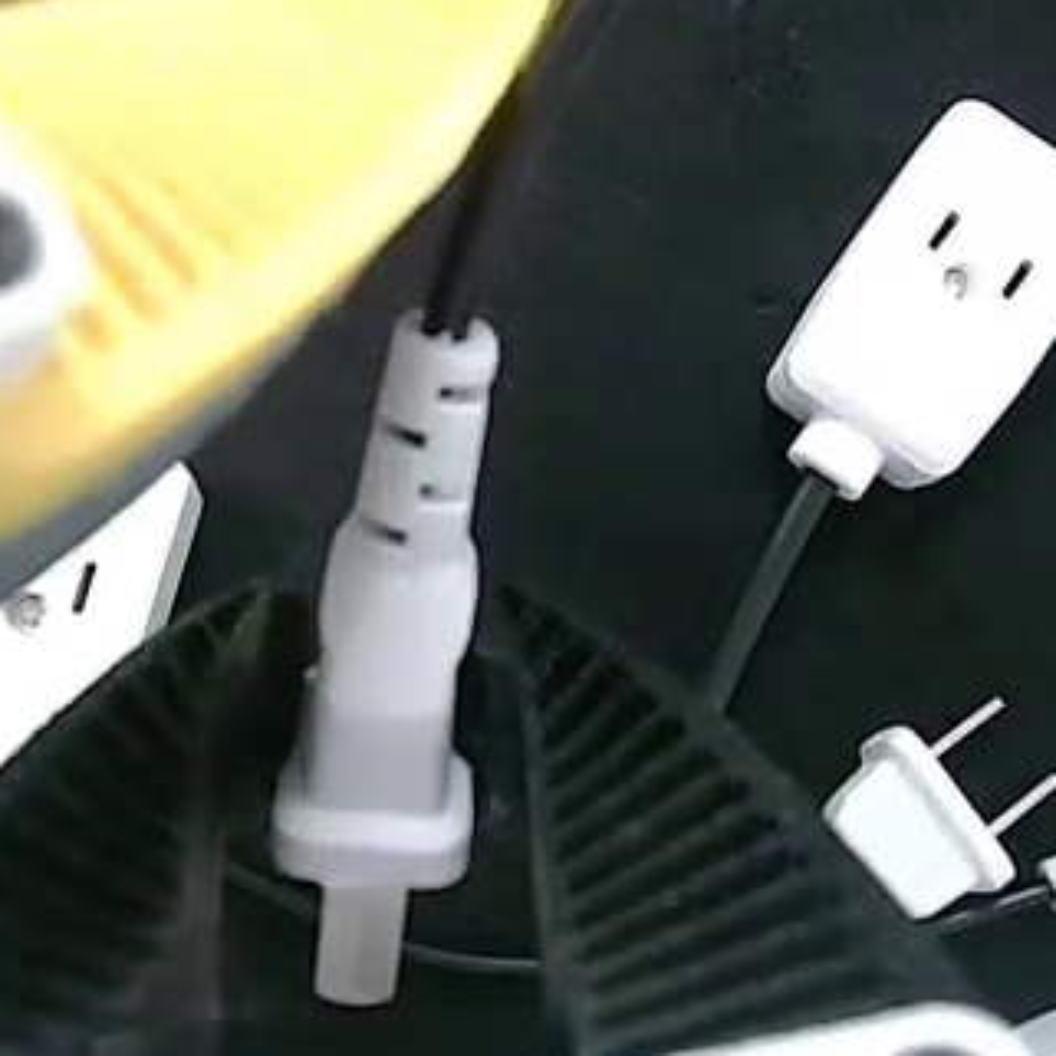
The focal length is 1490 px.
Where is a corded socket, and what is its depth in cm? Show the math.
Position in the image: (949, 297)
Endpoints: (824, 475), (1054, 146)
Size in the image = √((1054 − 824)² + (475 − 146)²) = 401 px
True size ≈ 5.7 cm
Depth = focal length × true size ÷ size in the image = 1490 × 5.7 ÷ 401 = 21.2 cm
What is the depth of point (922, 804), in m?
0.194
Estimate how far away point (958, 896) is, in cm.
19.3
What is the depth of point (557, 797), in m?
0.103
